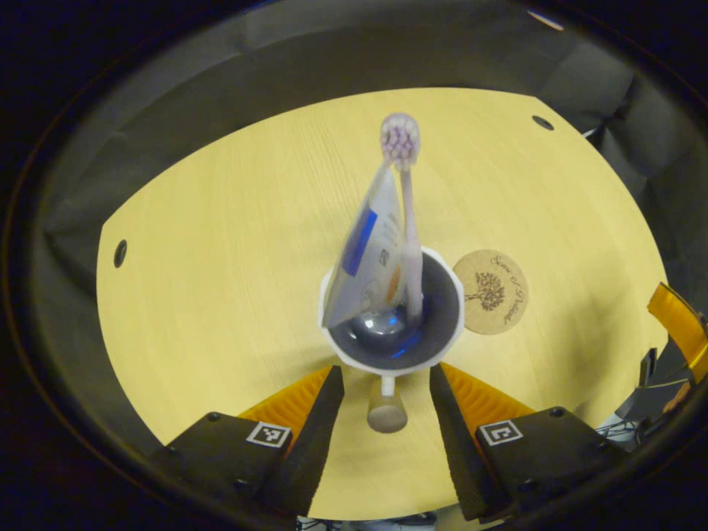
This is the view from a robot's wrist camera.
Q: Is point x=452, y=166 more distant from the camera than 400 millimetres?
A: No
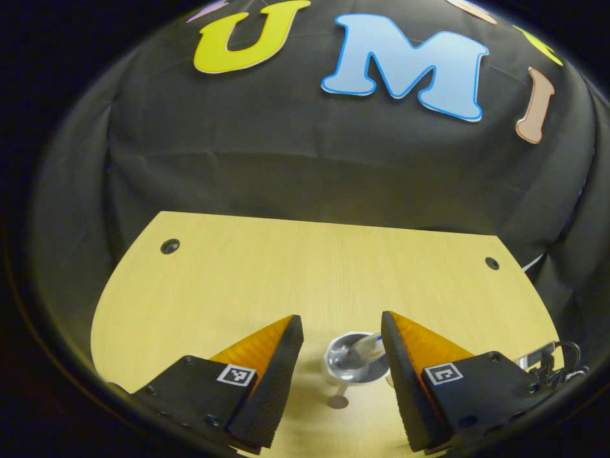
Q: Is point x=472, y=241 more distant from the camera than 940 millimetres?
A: No
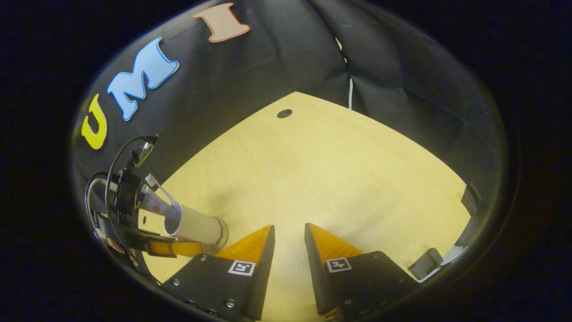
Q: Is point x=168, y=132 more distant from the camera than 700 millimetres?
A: No
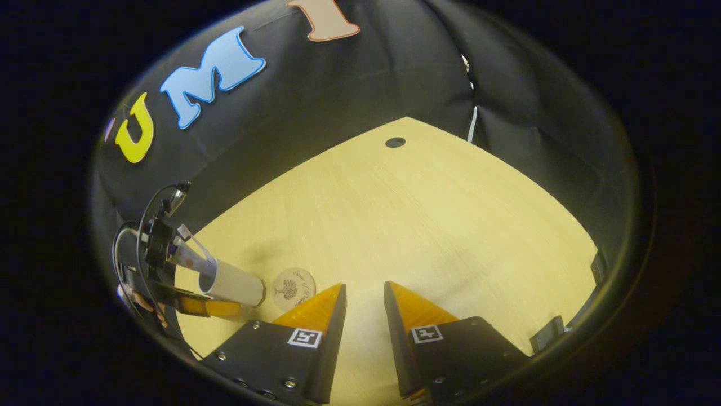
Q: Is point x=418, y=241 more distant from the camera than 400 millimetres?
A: No
